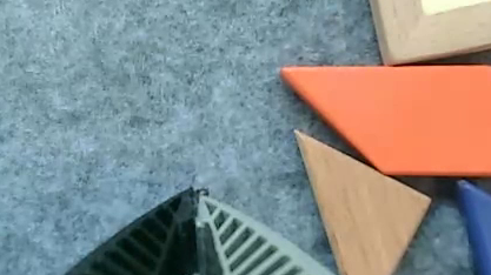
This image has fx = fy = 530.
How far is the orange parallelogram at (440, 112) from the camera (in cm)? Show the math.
True size: about 2.5 cm
Endpoints: (440, 65), (440, 175)
Size in pixels = 175 - 65 = 110 px
Distance from the camera = focal length * true size / size in pixels = 530 * 2.5 / 110 = 12.0 cm
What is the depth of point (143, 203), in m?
0.14
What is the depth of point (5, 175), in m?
0.14
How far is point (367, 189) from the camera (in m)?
0.12
